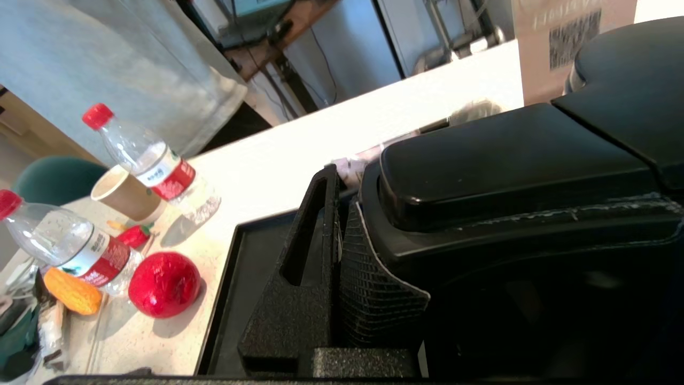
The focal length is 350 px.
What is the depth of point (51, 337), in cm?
47.6
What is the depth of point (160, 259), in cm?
41.3
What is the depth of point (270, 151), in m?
0.580
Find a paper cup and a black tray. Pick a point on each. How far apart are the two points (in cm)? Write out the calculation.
Paper cup: pixel (120, 193), depth ≈ 55.6 cm
Black tray: pixel (250, 257), depth ≈ 44.2 cm
Gap across the image ≈ 25.7 cm
Depth gap = 55.6 − 44.2 = 11.4 cm
Straight-line distance = √(gap across the image² + depth gap²) = √(25.7² + 11.4²) = 28.1 cm
